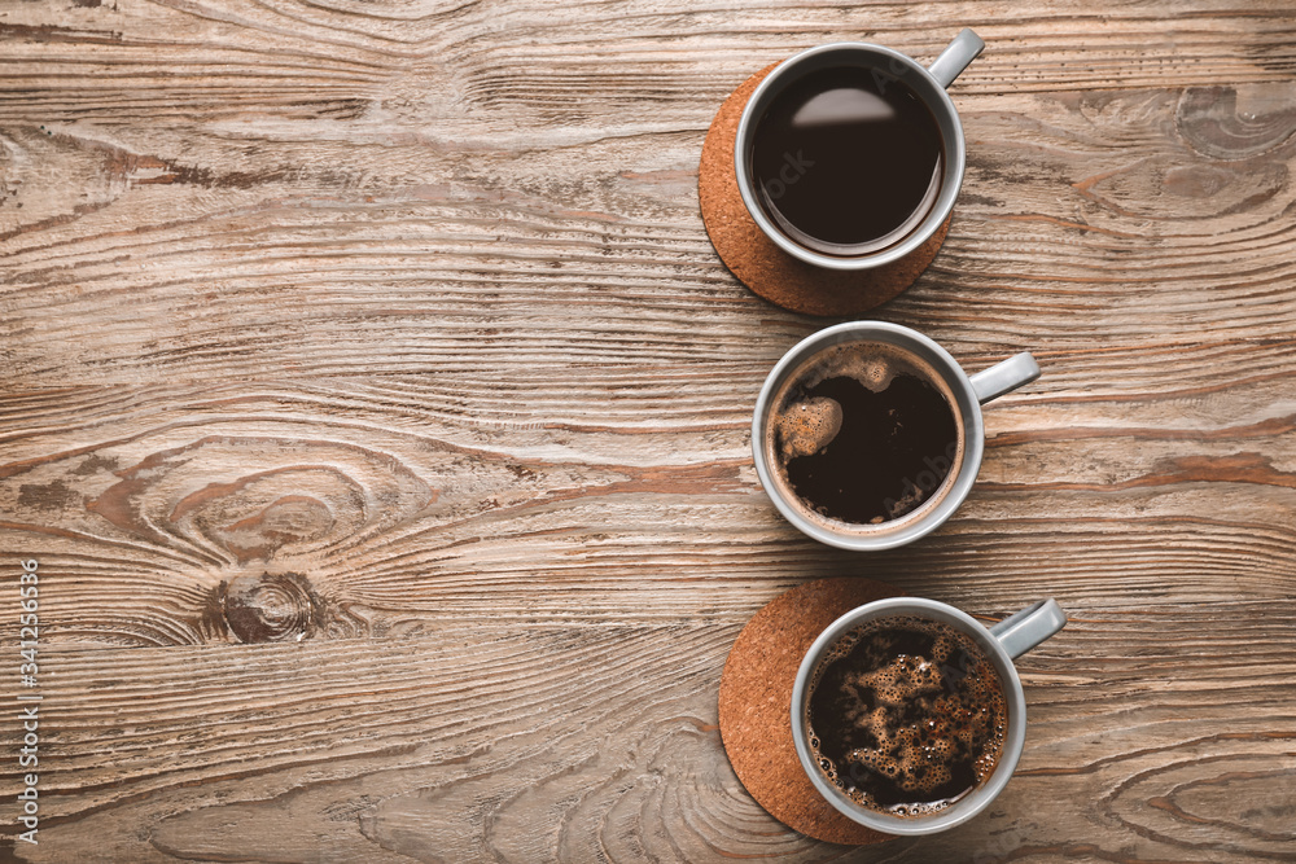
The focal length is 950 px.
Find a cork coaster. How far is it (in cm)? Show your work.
Location: (771, 705)
Edges: (782, 821), (789, 591)
Apparent size = √((789 - 782)² + (821 - 591)²) = 230 px
True size ≈ 9.2 cm
Depth = focal length × true size / apparent size = 950 × 9.2 / 230 = 38.0 cm
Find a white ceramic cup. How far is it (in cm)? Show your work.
Location: (1002, 662)
Edges: (821, 794), (1054, 602)
Apparent size = √((1054 - 821)² + (794 - 602)²) = 302 px
True size ≈ 10.9 cm
Depth = focal length × true size / apparent size = 950 × 10.9 / 302 = 34.3 cm
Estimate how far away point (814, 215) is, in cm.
36.3
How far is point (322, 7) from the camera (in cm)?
38.8
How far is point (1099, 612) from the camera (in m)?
0.386
